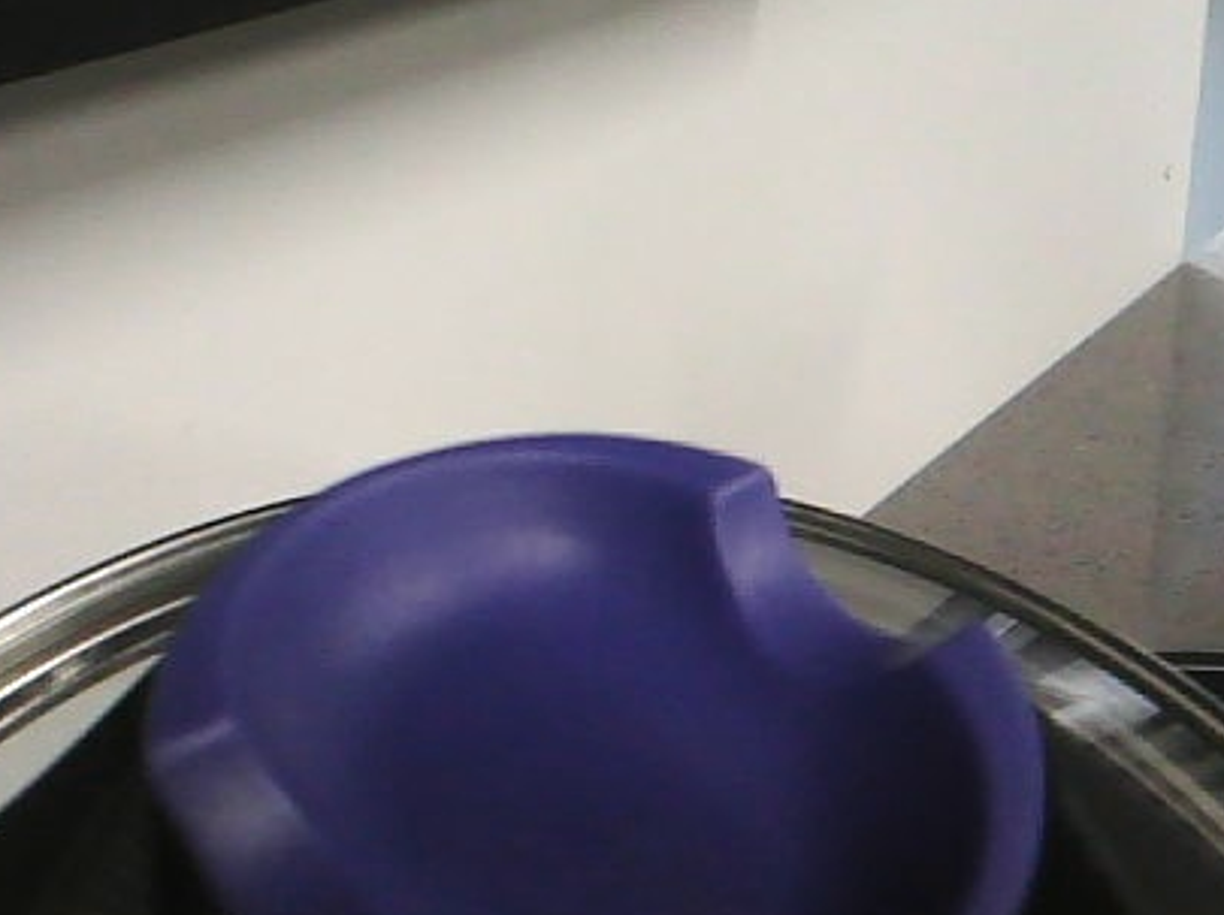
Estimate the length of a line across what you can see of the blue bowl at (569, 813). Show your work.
Physical size ~ 5.7 cm
Edge pixels: (155, 780), (1041, 780)
Size in pixels = 1041 - 155 = 886 px
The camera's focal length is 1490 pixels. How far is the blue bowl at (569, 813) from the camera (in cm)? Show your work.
Distance = focal length * physical size / size in pixels = 1490 * 5.7 / 886 = 9.6 cm
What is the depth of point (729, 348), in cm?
55.2
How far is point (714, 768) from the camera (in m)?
0.108
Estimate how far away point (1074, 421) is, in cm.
71.8
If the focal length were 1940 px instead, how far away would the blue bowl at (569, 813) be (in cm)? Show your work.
Distance = focal length * physical size / size in pixels = 1940 * 5.7 / 886 = 12.5 cm
